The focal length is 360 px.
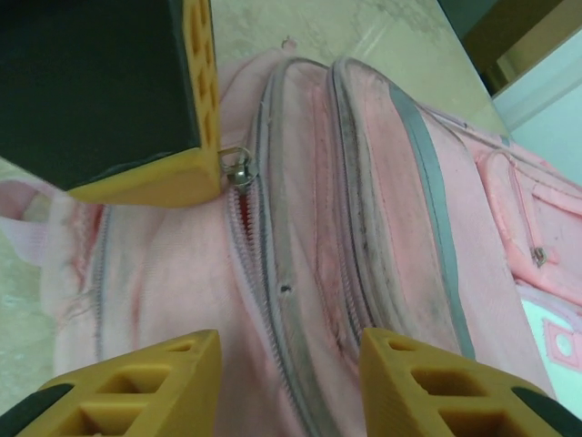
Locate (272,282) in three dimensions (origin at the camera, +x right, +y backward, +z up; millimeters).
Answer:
(-5, -107, -20)

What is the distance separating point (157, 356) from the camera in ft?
0.248

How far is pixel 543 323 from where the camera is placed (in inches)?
8.89

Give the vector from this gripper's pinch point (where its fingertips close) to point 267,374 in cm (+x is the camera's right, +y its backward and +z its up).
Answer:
(-0.7, -0.8, -1.1)

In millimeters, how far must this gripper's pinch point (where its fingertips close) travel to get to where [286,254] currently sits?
29

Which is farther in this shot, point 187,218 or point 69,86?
point 187,218

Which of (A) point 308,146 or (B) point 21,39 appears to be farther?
(A) point 308,146

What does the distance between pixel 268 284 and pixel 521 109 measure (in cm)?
58.0

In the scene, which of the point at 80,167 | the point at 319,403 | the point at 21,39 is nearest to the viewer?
the point at 21,39

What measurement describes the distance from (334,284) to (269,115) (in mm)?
72

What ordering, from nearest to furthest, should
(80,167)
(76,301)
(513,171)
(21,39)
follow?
(21,39), (80,167), (76,301), (513,171)

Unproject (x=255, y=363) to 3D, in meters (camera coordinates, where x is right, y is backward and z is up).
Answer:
(-0.010, -0.103, -0.043)

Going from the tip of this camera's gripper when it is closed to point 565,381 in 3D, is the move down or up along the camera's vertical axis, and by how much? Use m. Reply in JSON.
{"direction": "down", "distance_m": 0.063}

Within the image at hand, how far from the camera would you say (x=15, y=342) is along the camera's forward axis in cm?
18.3

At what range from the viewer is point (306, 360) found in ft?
0.331

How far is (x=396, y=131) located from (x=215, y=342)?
0.132 metres

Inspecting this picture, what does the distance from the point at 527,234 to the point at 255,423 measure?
0.813 ft

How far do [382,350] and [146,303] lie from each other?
0.077 m

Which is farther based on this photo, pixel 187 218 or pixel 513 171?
pixel 513 171

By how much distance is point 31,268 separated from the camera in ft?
0.653

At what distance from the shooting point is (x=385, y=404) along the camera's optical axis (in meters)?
0.072

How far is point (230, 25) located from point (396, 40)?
23.1 centimetres

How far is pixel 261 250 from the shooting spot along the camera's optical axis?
0.366ft

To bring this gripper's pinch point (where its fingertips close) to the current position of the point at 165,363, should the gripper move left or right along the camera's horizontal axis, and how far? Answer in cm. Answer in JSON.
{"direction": "left", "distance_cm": 2.6}

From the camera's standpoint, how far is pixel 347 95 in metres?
0.161

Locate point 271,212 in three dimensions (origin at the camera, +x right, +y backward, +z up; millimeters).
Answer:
(-6, -119, 1)

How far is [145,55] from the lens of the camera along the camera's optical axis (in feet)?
0.204
